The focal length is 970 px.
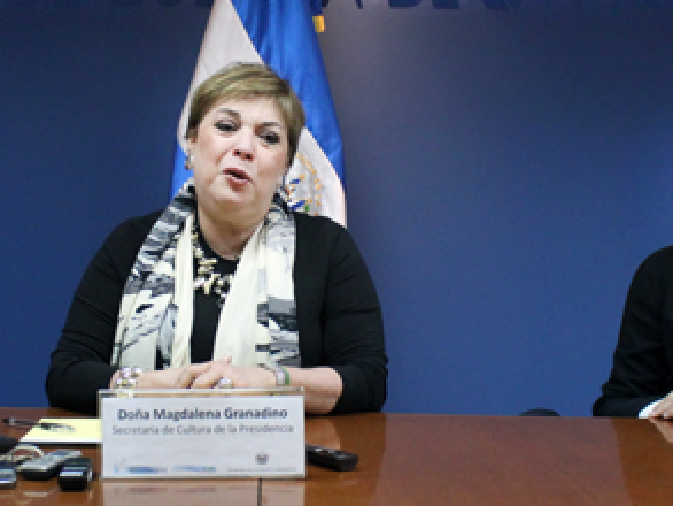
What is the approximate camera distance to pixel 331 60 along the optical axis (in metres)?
3.33

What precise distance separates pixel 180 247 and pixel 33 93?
4.89 ft

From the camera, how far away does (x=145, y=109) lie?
3282 mm

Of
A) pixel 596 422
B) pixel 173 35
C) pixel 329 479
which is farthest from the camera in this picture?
pixel 173 35

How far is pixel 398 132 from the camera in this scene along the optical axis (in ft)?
11.0

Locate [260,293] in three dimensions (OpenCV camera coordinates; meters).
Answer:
(-0.16, 0.08, 1.97)

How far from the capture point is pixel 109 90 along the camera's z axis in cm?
327

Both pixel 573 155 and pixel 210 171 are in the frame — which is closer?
pixel 210 171

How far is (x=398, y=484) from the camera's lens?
1.29 m

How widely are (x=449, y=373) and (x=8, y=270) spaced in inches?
61.8

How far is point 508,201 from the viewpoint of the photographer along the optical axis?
11.2 feet

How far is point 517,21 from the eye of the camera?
3.38m

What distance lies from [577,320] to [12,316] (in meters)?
1.95

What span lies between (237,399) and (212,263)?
827mm

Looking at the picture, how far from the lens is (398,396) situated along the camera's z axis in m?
3.38

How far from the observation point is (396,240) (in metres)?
3.37

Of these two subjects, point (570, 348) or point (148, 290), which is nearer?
point (148, 290)

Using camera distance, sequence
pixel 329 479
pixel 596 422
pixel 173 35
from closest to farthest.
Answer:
pixel 329 479 < pixel 596 422 < pixel 173 35

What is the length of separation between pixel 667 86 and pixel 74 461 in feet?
9.01

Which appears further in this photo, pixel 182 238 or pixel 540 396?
pixel 540 396

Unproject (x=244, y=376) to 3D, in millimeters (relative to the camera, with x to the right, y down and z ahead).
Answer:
(-155, 206, 1622)

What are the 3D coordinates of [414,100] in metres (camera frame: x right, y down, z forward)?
(0.26, -0.52, 3.36)

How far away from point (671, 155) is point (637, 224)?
0.26 meters
